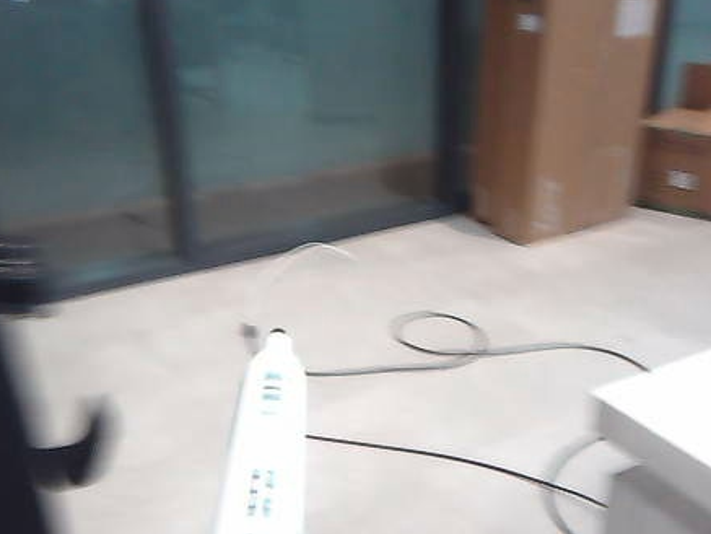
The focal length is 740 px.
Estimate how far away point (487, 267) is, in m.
2.449
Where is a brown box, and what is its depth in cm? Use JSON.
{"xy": [573, 10], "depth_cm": 220.2}
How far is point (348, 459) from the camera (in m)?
1.537
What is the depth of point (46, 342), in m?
2.041
